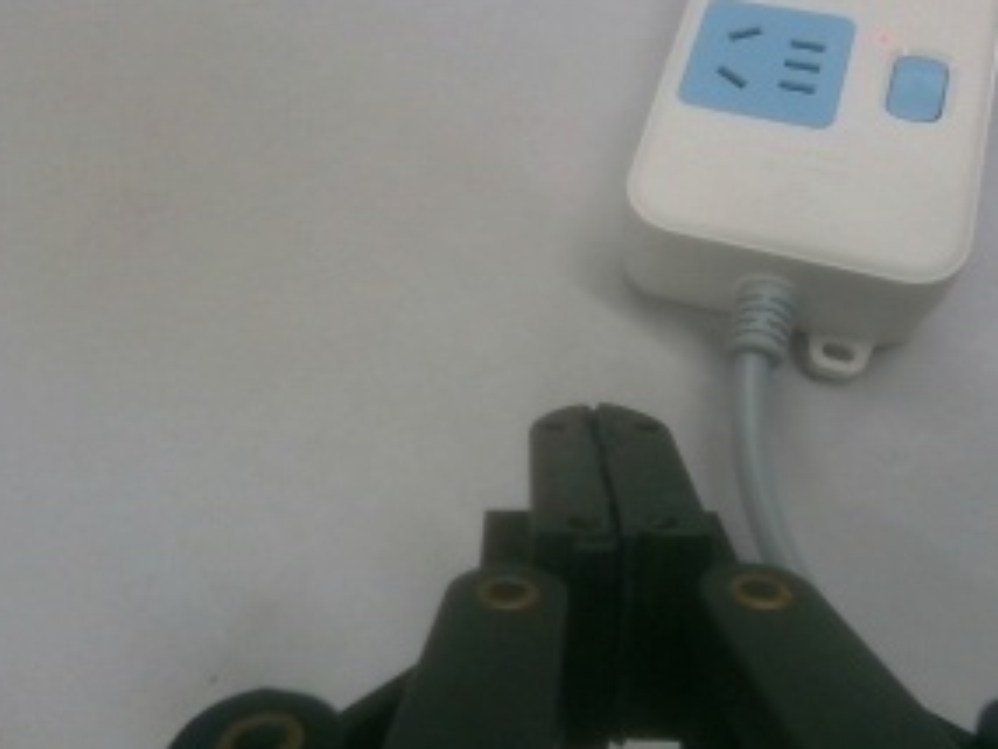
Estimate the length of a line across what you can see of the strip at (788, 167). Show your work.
Real size ≈ 6.9 cm
Edge pixels: (638, 147), (978, 194)
Size in pixels = sqrt((978 - 638)^2 + (194 - 147)^2) = 343 px
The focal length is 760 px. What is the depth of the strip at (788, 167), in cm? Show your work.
Distance = focal length * real size / size in pixels = 760 * 6.9 / 343 = 15.3 cm
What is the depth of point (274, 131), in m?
0.212
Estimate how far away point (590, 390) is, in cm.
17.4
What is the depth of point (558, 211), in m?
0.193
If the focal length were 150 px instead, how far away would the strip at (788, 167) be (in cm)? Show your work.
Distance = focal length * real size / size in pixels = 150 * 6.9 / 343 = 3.0 cm
